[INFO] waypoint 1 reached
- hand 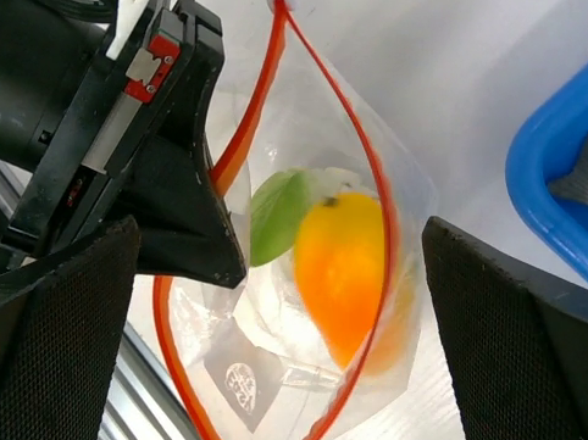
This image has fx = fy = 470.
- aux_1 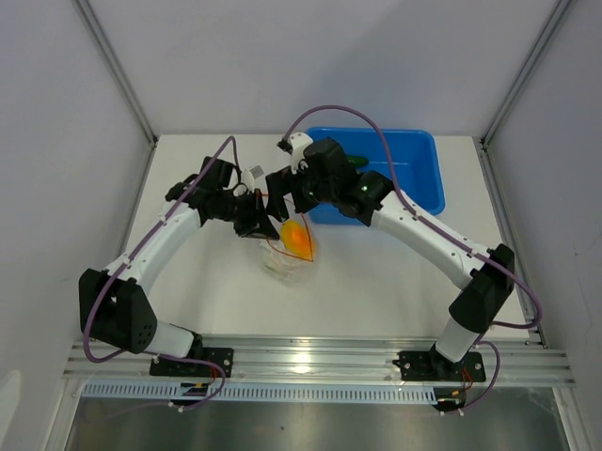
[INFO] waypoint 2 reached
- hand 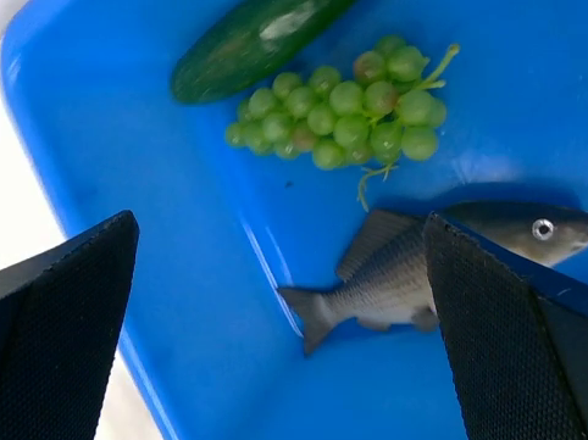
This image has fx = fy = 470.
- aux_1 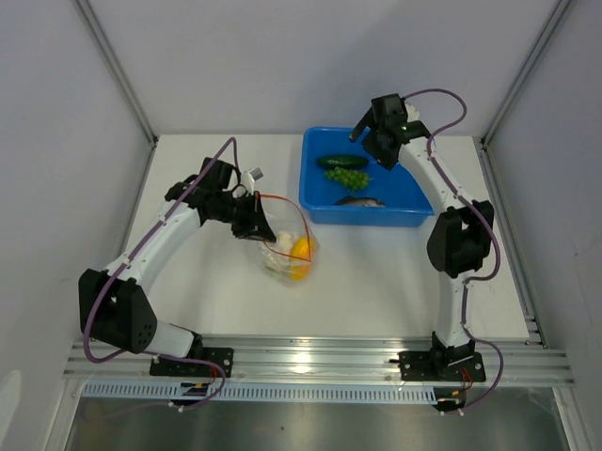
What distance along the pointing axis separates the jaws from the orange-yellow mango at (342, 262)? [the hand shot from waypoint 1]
1.9 inches.
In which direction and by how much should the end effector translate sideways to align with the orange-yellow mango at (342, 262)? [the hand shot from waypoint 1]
1.6 inches to the right.
